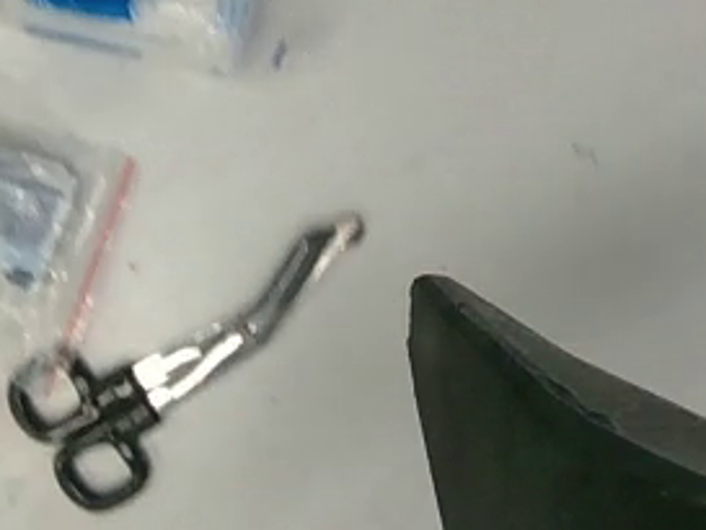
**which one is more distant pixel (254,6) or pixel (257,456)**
pixel (257,456)

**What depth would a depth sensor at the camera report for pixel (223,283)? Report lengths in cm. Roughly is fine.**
36 cm

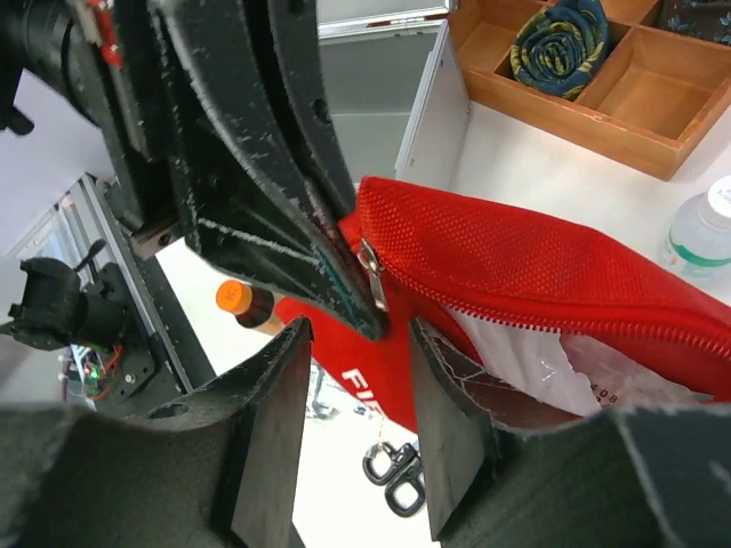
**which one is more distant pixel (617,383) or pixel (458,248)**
pixel (617,383)

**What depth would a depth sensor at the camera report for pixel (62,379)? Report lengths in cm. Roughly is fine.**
58 cm

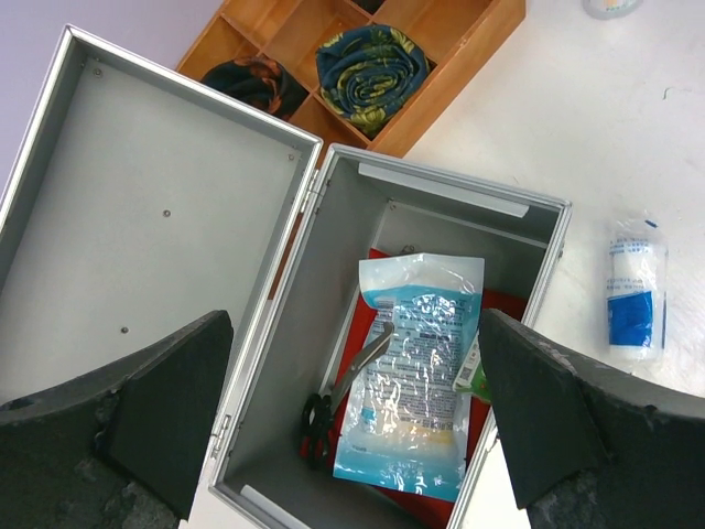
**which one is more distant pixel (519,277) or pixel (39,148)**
pixel (519,277)

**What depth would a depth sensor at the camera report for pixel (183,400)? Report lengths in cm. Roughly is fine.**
11 cm

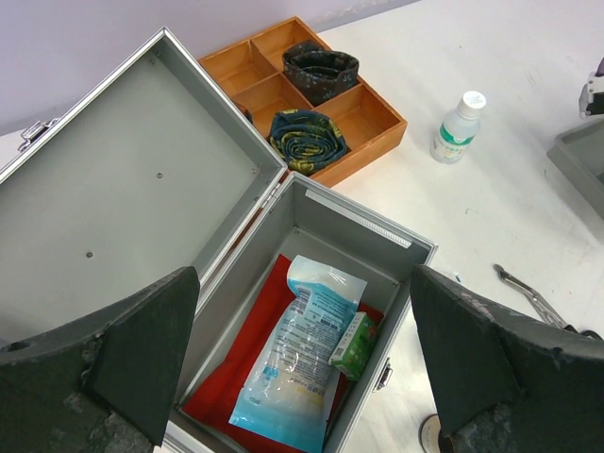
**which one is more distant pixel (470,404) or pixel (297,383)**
pixel (297,383)

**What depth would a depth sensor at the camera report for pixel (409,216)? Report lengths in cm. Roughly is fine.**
48 cm

